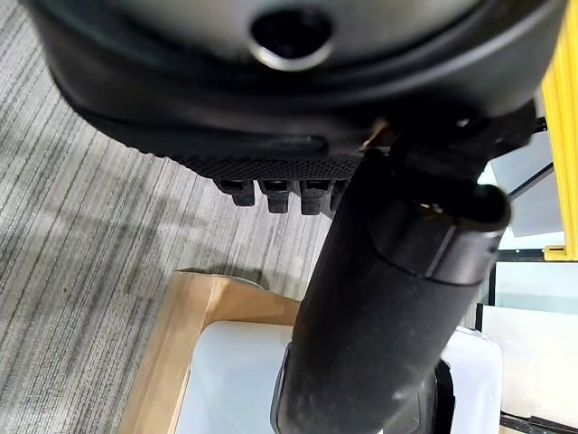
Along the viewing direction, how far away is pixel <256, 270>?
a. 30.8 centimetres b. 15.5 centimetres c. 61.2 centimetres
c
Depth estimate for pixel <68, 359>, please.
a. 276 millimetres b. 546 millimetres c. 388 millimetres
c
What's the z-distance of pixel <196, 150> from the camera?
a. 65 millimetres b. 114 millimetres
a
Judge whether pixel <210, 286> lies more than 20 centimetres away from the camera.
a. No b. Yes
b
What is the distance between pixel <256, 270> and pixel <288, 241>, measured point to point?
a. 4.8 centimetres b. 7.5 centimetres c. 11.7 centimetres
c
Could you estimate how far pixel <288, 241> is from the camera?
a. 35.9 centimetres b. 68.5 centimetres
b
